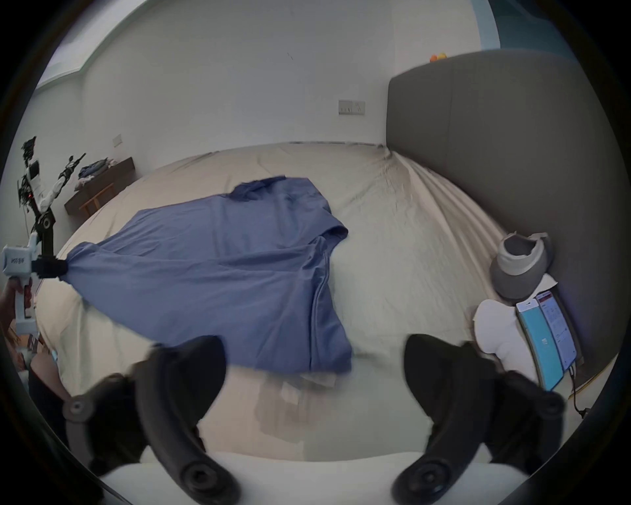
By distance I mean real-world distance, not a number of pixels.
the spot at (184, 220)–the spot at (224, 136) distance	1102 mm.
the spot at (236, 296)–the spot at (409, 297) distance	212 mm.
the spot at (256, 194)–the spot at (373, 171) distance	392 mm.
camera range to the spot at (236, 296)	214 mm.
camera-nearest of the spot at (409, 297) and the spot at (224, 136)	The spot at (409, 297).
